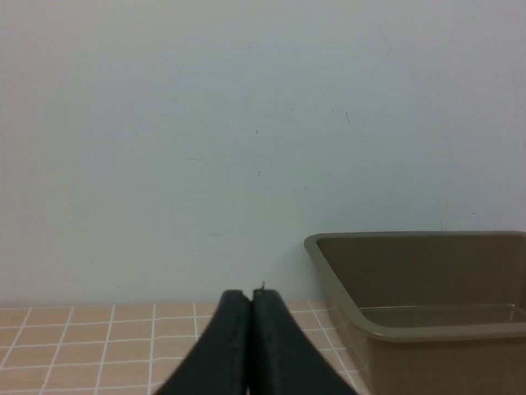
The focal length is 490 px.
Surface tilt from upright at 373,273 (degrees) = 2
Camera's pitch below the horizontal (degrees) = 16
